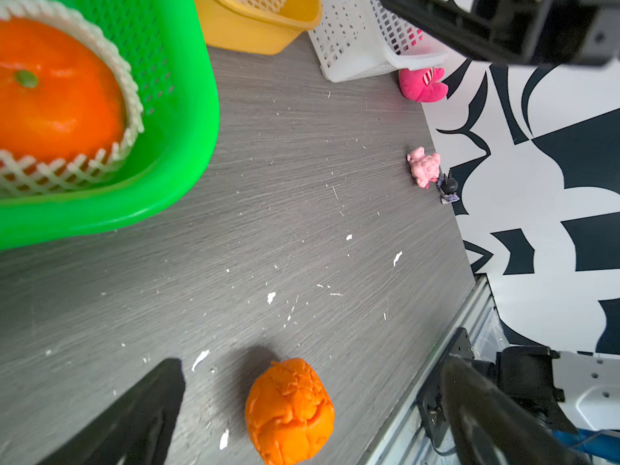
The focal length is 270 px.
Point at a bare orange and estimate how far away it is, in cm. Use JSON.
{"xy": [288, 411], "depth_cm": 18.3}
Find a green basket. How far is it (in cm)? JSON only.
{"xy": [172, 157], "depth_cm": 12.8}
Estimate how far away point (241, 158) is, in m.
0.264
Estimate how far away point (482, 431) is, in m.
0.075
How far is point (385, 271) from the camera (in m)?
0.388
